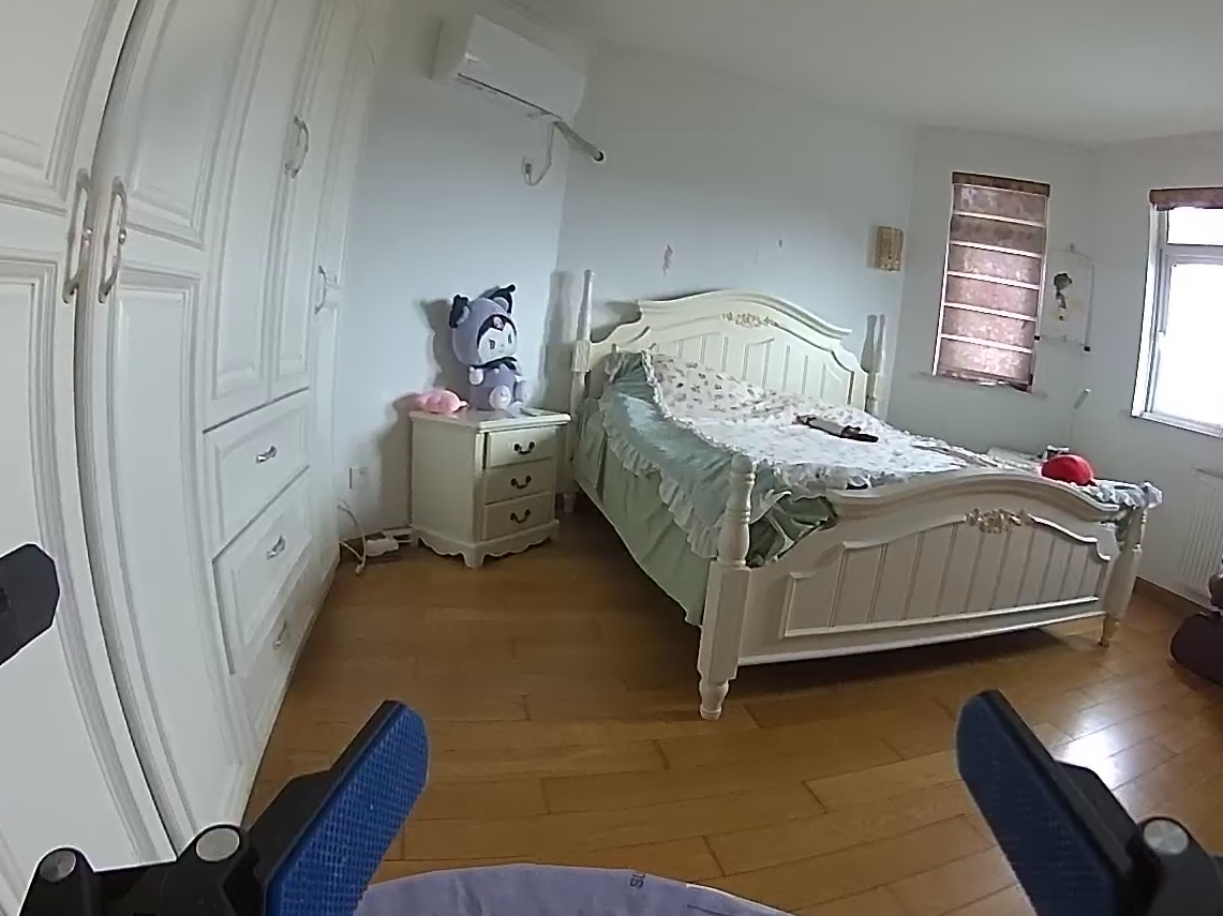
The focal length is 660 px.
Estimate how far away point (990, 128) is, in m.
3.27
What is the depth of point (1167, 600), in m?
2.82
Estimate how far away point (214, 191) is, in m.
0.77
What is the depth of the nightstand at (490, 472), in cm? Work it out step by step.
Real span ≈ 58.1 cm
Edge pixels: (490, 411), (490, 555)
Span in the image = 555 − 411 = 144 px
Depth = focal length × real span / span in the image = 660 × 58.1 / 144 = 266.3 cm
